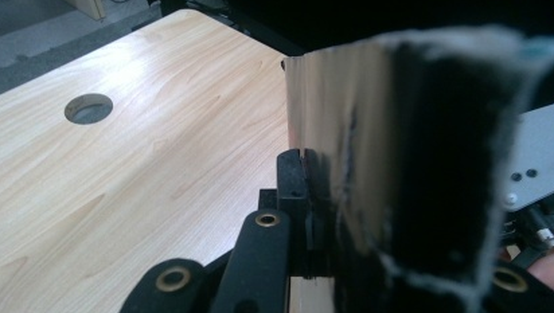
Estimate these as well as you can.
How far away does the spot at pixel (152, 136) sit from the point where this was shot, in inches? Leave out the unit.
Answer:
12.7
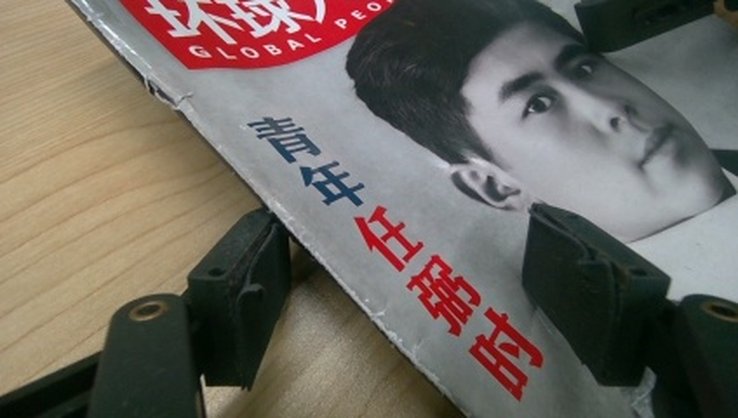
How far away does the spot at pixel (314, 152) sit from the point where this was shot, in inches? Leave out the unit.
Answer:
4.0
